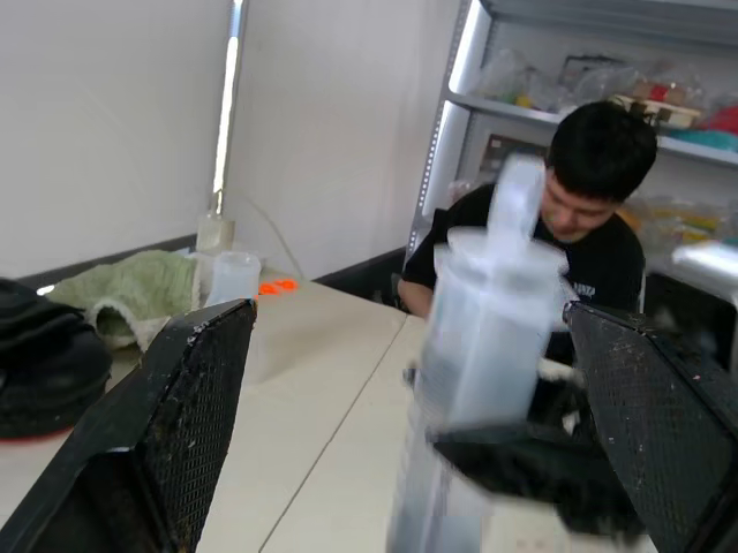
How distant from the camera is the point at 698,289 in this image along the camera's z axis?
0.495 ft

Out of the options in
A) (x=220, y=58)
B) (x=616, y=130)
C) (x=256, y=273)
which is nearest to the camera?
(x=256, y=273)

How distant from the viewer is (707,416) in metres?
0.06

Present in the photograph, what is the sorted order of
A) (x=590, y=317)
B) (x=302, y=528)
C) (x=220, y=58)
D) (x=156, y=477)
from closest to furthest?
(x=156, y=477) < (x=590, y=317) < (x=302, y=528) < (x=220, y=58)

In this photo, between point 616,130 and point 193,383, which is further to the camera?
point 616,130

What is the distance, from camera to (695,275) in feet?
0.51

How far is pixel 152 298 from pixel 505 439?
468mm

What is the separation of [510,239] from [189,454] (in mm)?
113

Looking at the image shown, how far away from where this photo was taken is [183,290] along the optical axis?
0.55 m

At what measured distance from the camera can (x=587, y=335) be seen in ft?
0.32

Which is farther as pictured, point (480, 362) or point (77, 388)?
point (77, 388)

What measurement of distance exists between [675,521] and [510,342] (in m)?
0.07

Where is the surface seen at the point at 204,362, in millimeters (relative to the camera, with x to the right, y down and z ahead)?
(-27, 13, 74)

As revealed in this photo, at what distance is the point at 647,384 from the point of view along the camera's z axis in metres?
0.07

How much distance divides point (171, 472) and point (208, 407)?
0.01 m

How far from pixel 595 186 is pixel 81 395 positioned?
2.610ft

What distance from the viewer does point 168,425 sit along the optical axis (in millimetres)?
63

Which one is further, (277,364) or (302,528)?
(277,364)

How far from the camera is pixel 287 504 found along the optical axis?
35.6 centimetres

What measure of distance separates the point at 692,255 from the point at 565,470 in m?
0.09

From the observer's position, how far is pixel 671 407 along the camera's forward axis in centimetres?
6.9

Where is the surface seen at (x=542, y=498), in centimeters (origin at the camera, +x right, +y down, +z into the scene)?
(5.4, 6.8, 14.0)

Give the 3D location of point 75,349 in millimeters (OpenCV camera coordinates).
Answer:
(-251, 60, 386)
